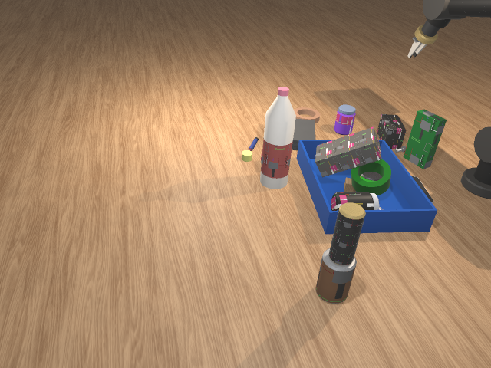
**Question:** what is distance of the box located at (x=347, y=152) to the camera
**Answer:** 1.24 metres.

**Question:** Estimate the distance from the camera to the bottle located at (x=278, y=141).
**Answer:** 1.23 metres.

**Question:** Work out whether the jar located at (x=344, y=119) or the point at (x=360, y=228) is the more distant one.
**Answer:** The jar located at (x=344, y=119).

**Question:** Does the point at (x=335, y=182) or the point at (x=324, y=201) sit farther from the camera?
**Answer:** The point at (x=335, y=182).

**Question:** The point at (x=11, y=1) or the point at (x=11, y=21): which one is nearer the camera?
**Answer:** The point at (x=11, y=21).

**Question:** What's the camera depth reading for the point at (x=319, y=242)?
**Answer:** 1.13 metres.

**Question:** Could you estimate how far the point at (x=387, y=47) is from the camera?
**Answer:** 2.67 metres.

